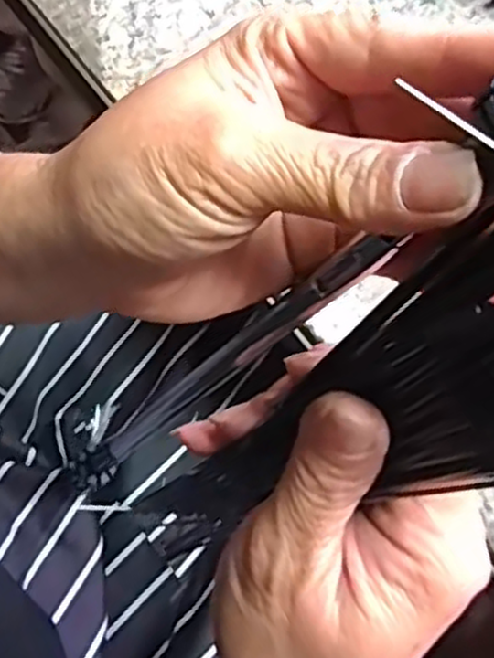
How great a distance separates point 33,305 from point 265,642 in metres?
0.109

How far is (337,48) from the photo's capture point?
0.517 ft

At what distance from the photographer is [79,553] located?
1.410ft

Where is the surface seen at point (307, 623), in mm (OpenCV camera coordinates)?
(13, 69, 199)

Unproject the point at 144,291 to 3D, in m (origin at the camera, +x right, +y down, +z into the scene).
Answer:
(-0.028, -0.011, 0.193)

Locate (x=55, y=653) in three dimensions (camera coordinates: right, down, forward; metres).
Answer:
(-0.094, 0.150, 0.379)

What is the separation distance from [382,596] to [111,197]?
11.7 centimetres

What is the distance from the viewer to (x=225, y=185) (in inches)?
6.08

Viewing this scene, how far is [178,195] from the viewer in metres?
0.156

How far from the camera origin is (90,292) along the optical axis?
0.658 ft

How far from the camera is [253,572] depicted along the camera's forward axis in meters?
0.202

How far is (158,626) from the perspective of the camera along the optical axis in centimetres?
44.5

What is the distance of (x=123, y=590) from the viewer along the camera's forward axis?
0.450 meters

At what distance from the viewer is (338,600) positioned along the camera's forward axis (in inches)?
7.86
